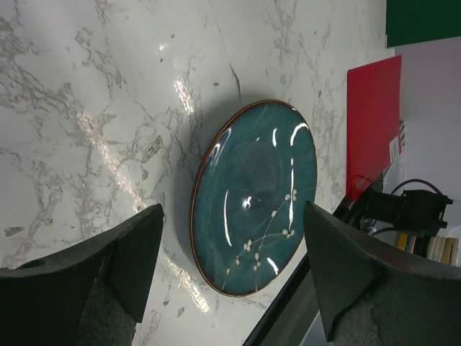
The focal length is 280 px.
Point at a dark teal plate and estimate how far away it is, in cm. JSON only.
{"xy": [256, 178], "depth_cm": 32.5}
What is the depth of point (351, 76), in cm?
48.5
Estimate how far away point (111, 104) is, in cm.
20.1
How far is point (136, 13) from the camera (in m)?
0.203
